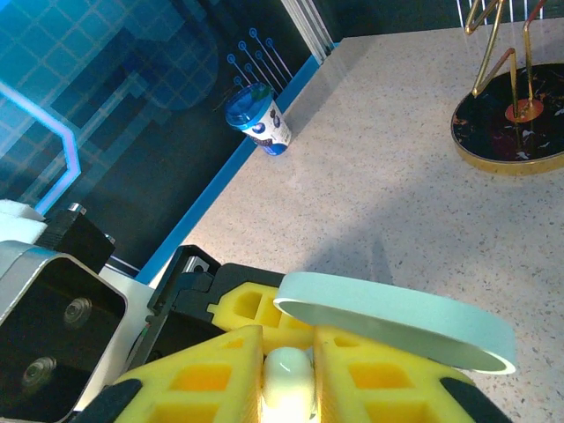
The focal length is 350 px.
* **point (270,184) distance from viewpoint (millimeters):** 607
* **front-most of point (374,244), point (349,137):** point (374,244)
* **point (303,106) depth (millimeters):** 688
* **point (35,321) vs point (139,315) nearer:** point (35,321)
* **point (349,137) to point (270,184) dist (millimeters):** 157
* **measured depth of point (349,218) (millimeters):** 471
